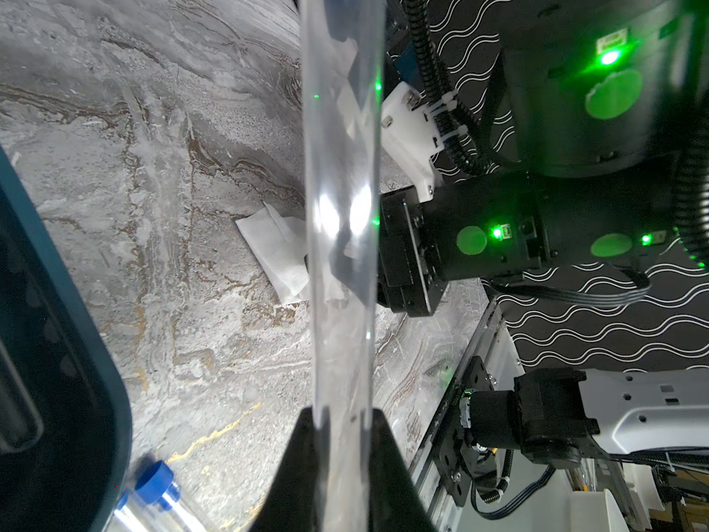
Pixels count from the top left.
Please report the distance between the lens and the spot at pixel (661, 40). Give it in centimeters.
I'd estimate 10.4 cm.
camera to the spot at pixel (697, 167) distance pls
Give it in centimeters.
11.7 cm.
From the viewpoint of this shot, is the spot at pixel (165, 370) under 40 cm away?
Yes.
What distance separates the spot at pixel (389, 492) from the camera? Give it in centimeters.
Looks like 6.6 cm.
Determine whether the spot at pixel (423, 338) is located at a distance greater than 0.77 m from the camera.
No.
